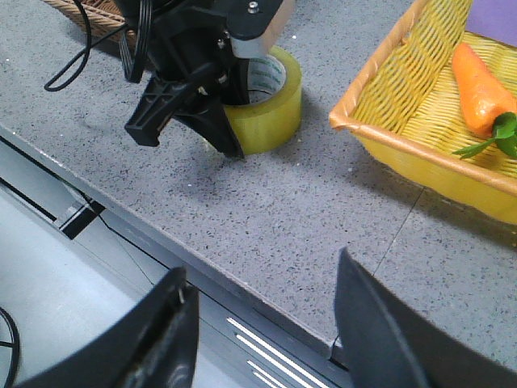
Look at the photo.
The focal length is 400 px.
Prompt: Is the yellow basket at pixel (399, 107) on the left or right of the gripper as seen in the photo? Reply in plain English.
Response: The side of the gripper that the yellow basket at pixel (399, 107) is on is the right.

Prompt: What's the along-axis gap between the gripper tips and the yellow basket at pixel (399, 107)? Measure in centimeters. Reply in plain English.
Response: The forward distance from the fingertips along the tool axis to the yellow basket at pixel (399, 107) is 26.1 cm.

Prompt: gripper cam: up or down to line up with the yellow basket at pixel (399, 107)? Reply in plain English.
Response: Going by the hand-eye camera, the hand must shift toward the yellow basket at pixel (399, 107) up.

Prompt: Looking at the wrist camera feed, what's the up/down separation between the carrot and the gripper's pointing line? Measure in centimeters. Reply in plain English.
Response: The tool-frame vertical offset from the gripper line to the carrot comes out to 2.1 cm up.

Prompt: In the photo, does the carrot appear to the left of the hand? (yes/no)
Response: no

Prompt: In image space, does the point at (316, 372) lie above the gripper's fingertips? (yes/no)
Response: No.

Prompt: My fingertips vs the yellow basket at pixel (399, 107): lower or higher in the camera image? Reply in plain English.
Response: In the camera image, the fingertips appear lower than the yellow basket at pixel (399, 107).

